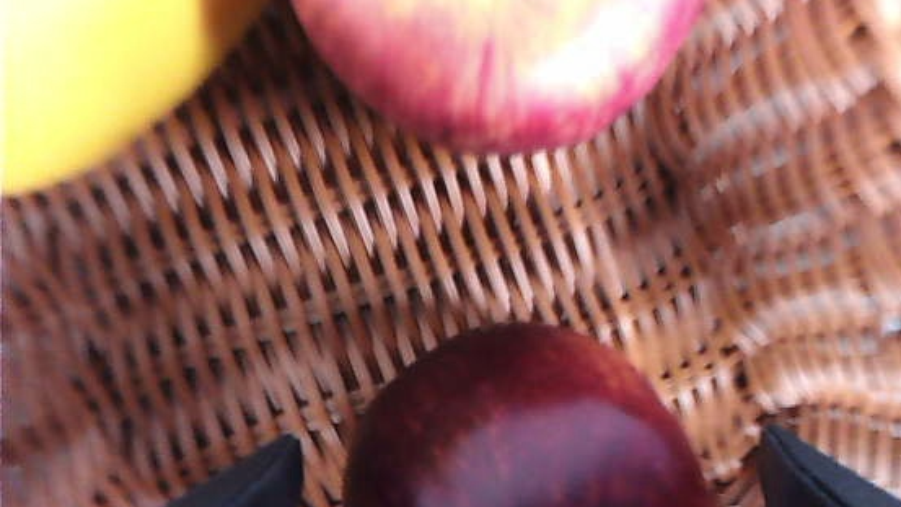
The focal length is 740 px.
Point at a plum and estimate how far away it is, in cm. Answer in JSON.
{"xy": [530, 494], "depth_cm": 10.6}
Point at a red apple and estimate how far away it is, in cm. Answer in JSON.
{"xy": [499, 4], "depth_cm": 10.1}
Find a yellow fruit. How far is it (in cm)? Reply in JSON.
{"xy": [98, 22], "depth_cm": 10.6}
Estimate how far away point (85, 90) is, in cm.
10.8
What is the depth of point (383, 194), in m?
0.161
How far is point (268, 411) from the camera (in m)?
0.158
